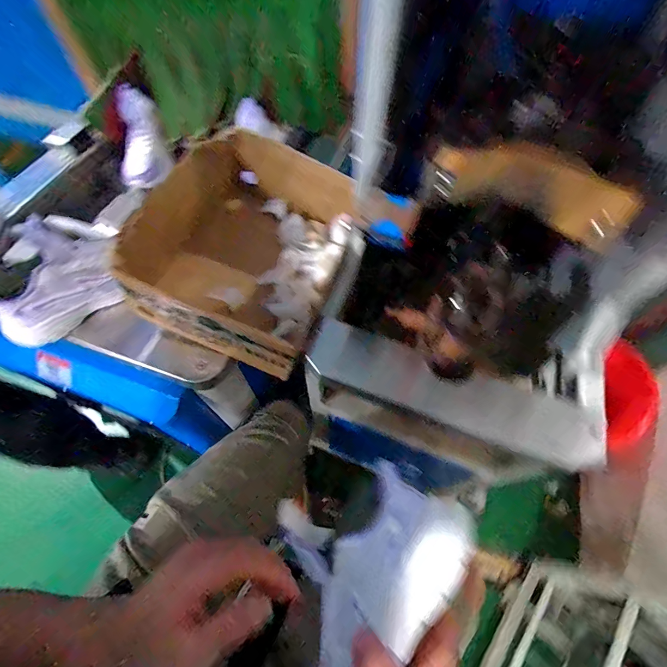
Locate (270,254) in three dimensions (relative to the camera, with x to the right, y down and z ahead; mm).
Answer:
(-125, -157, 671)

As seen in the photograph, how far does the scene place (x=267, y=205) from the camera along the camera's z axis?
608 mm

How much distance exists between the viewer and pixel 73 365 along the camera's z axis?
568 millimetres

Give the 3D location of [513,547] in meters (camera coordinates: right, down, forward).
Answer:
(0.552, 0.657, 1.041)

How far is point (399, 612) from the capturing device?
281 millimetres

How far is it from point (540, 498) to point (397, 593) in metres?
1.006

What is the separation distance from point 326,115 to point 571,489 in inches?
48.59

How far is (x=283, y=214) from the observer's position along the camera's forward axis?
2.075 ft

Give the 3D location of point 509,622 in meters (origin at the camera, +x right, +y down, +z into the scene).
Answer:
(0.407, 0.669, 0.786)

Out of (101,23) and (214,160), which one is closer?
(214,160)

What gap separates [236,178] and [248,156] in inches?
1.59

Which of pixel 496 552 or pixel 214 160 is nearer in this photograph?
pixel 214 160

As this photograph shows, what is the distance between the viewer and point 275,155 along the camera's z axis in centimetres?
56.6

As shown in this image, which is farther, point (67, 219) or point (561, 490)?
point (561, 490)

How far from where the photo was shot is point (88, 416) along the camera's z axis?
1038mm

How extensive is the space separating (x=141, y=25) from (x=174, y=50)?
6.6cm

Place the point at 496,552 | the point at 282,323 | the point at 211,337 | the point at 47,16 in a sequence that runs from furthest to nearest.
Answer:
1. the point at 496,552
2. the point at 47,16
3. the point at 282,323
4. the point at 211,337

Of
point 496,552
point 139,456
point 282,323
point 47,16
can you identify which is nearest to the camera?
point 282,323

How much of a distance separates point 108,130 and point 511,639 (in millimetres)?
1463

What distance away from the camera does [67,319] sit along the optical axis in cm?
51.9

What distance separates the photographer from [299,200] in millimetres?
629

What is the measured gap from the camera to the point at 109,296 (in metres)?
0.527

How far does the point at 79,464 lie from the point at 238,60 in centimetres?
122.1
